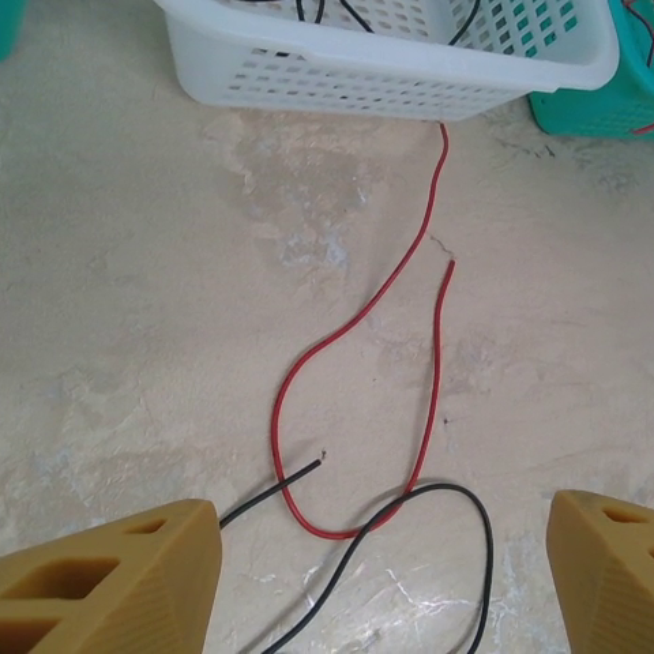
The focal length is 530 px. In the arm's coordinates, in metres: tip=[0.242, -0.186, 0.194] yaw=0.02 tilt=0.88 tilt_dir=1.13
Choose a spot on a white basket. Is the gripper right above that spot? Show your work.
White basket: pixel (300, 53)
Where the gripper would land: (195, 500)
Gap right in the image ≈ 0.003 m
Gap up in the image ≈ 0.166 m
Image right, in the arm's axes = (cos(yaw), sin(yaw)) = (cos(0.02), sin(0.02)) = (1.000, 0.020)
Image up, in the arm's axes = (-sin(yaw), cos(yaw)) = (-0.020, 1.000)
Move = gap right · image right + gap up · image up = 0.003 · (1.000, 0.020) + 0.166 · (-0.020, 1.000) = (0.000, 0.166) m
Goal = tip + move = (0.242, -0.186) + (0.000, 0.166) = (0.242, -0.020) m
Distance to move = √(0.000² + 0.166²) = 0.166 m
Lined up (within 0.02 m)? 0.166 ≥ 0.02, so no
